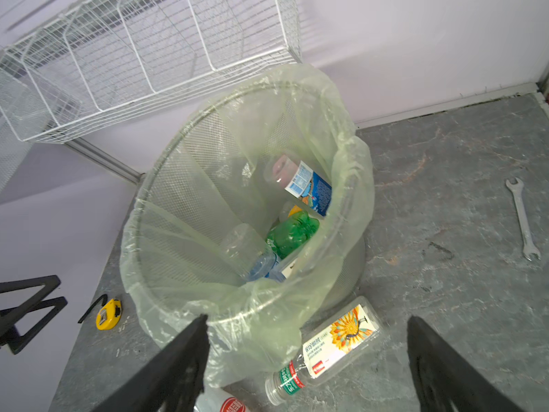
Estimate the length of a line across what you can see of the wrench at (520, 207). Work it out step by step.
True span: about 12.7 cm
Opposite edges: (513, 180), (533, 257)
Span in the image = sqrt((533 - 513)^2 + (257 - 180)^2) = 80 px
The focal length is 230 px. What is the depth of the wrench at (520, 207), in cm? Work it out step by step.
Distance = focal length * true span / span in the image = 230 * 12.7 / 80 = 36.5 cm
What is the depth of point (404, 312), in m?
0.38
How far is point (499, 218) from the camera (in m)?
0.40
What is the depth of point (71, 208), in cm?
65.8
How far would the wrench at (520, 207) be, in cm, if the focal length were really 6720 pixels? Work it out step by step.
Distance = focal length * true span / span in the image = 6720 * 12.7 / 80 = 1066.8 cm
